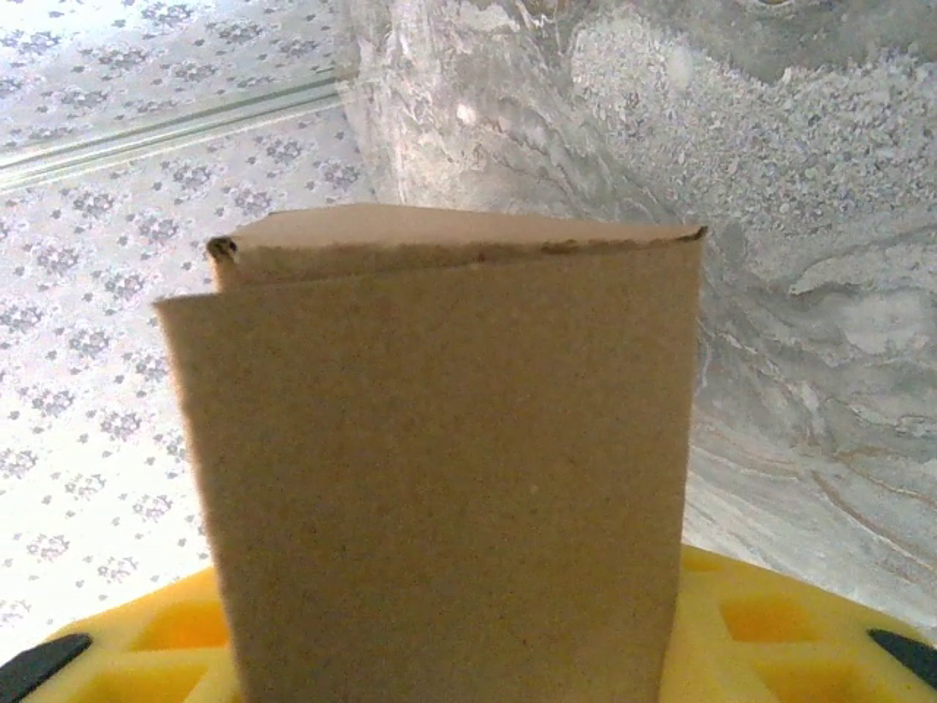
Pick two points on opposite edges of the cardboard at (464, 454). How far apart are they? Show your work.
True span ≈ 4.8 cm
Edges: (192, 454), (687, 454)
Span in pixels = 687 − 192 = 495 px
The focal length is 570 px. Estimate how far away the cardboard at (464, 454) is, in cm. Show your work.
Distance = focal length × true span / span in pixels = 570 × 4.8 / 495 = 5.5 cm
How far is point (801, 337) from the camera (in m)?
0.164
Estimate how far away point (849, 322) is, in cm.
14.6
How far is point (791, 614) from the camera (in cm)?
6.5
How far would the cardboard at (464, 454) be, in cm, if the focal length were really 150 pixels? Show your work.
Distance = focal length × true span / span in pixels = 150 × 4.8 / 495 = 1.5 cm
